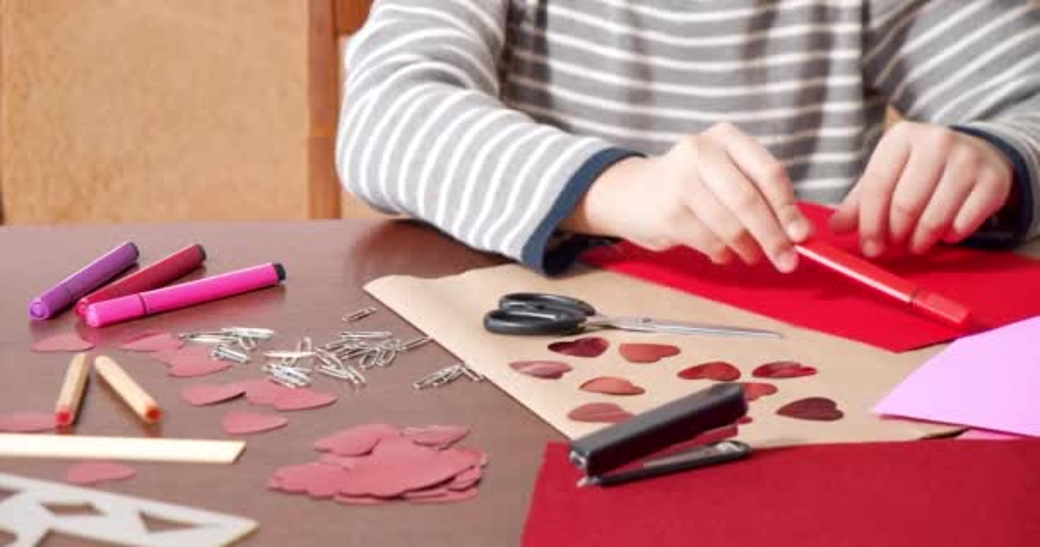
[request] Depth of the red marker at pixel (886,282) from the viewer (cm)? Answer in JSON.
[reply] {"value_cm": 117.1}
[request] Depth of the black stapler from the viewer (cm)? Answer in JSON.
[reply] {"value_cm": 93.7}
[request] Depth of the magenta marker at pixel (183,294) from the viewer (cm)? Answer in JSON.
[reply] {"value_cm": 117.7}
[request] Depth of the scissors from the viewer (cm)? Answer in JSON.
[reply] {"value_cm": 113.5}
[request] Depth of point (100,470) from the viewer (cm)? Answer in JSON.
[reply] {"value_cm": 94.4}
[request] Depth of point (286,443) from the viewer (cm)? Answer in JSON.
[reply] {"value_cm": 97.2}
